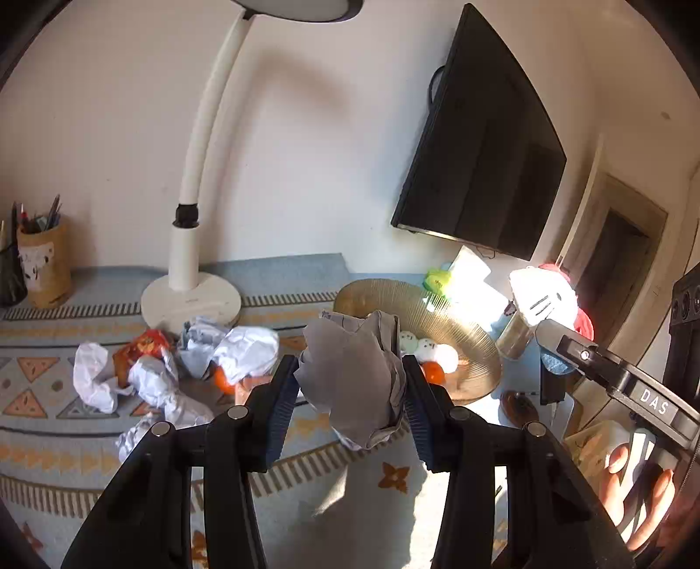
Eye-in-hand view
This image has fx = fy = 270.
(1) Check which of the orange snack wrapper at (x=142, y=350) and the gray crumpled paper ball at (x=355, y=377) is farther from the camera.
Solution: The orange snack wrapper.
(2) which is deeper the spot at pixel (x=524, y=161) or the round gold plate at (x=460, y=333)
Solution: The spot at pixel (x=524, y=161).
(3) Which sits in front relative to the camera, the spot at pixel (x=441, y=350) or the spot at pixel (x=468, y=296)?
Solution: The spot at pixel (x=441, y=350).
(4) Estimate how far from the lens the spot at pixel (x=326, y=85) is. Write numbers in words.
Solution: Thirty-six centimetres.
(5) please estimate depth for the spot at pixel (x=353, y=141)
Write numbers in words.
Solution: Forty-four centimetres.
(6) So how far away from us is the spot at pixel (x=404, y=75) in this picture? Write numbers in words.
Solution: Forty centimetres.
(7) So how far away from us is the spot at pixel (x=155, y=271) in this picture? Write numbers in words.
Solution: Thirty-seven centimetres.
